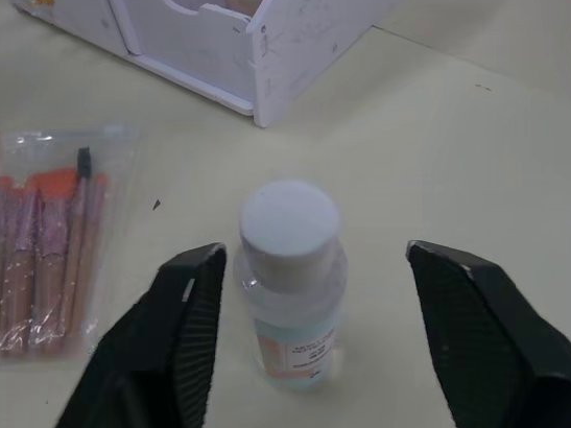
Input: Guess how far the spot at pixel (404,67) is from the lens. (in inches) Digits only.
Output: 11.5
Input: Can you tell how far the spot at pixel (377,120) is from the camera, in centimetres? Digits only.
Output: 25.9
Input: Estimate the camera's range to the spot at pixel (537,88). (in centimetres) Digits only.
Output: 27.3
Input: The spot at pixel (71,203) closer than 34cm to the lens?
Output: yep
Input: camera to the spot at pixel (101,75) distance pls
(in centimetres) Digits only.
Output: 29.5
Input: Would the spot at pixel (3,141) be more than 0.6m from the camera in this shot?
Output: nope
